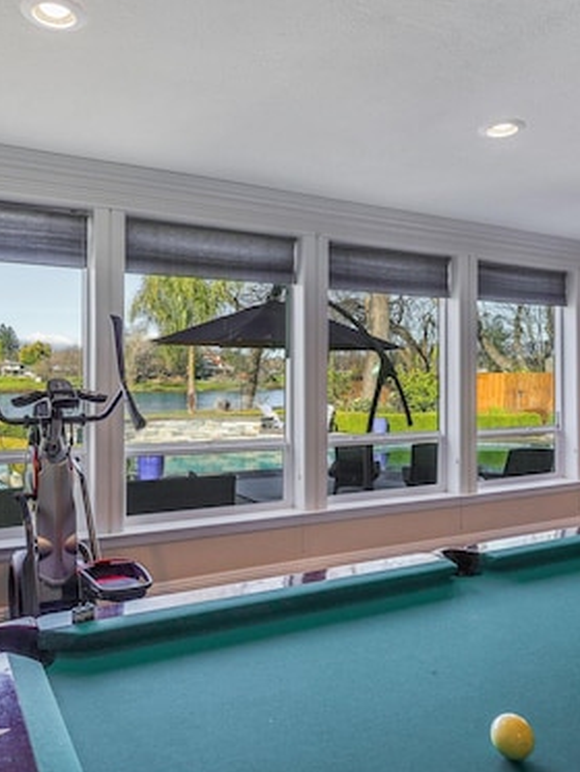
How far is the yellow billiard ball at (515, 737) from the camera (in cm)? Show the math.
Endpoints: (512, 712), (512, 762)
Real span ≈ 7.2 cm
Span in the image = 762 - 712 = 50 px
Focal length ≈ 620 px
Distance from the camera = focal length · real span / span in the image = 620 · 7.2 / 50 = 89.3 cm
